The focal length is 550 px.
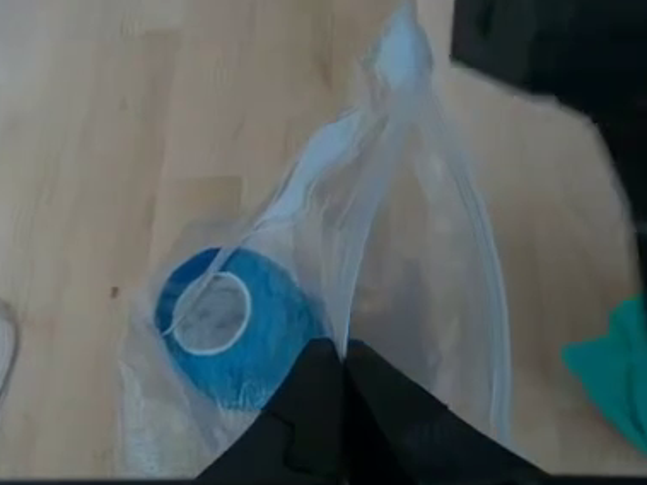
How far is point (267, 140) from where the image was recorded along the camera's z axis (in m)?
0.275

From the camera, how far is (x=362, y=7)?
299 millimetres

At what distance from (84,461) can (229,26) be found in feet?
0.771

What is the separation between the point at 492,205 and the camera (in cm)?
24.3

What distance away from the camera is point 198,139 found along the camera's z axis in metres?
0.282

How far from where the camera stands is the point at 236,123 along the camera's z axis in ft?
0.925

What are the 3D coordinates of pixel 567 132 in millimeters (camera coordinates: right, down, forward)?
(106, -48, 252)

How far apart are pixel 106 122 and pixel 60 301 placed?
4.03 inches

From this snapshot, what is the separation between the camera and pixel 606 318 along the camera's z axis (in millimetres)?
217

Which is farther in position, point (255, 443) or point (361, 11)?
point (361, 11)

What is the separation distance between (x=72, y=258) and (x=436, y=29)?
0.214m

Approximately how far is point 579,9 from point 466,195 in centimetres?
15.7

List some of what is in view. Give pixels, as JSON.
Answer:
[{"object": "small bright-blue roll", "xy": [212, 311]}, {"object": "clear plastic bag", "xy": [419, 250]}]

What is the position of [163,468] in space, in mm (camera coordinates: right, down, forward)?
(-66, 93, 218)

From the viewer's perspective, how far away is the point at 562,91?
3.84 inches

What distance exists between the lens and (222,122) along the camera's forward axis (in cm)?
28.4

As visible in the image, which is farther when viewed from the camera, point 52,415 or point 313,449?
point 52,415

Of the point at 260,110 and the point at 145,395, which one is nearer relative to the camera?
the point at 145,395
